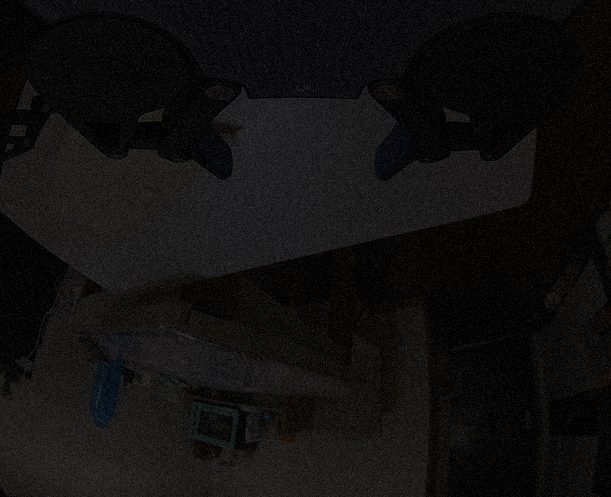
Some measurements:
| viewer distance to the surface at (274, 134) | 0.2 meters |
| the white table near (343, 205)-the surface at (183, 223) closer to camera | The white table near (343, 205) |
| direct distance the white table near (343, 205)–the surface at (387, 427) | 1.6 meters |
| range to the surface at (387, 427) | 1.4 meters |
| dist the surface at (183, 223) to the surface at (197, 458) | 2.0 meters |
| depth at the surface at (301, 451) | 1.5 meters |
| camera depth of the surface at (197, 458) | 1.5 meters |
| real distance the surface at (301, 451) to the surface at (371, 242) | 1.4 meters |
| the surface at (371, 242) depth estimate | 1.4 meters |
